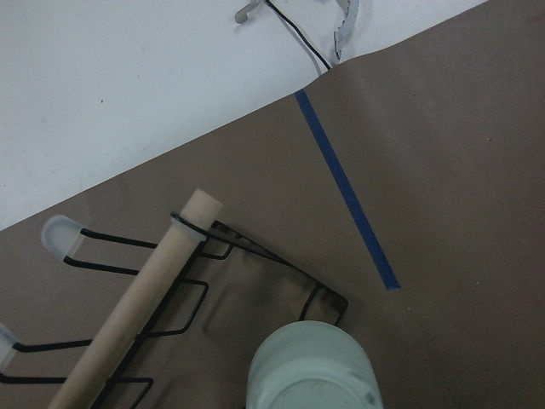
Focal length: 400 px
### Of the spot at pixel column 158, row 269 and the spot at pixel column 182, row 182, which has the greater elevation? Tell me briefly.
The spot at pixel column 158, row 269 is higher.

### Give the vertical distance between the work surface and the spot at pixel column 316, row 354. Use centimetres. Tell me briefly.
Its height is 14.5 cm.

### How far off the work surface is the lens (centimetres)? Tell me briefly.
It's 32.9 cm up.

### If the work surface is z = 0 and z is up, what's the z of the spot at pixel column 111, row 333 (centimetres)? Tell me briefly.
It's 18.2 cm up.

